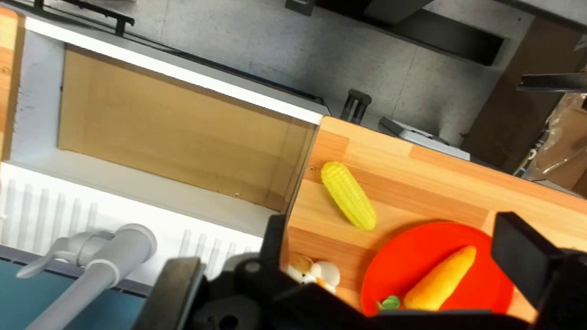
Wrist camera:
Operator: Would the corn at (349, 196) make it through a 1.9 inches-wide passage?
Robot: yes
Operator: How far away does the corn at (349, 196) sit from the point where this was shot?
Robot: The corn at (349, 196) sits about 417 millimetres away.
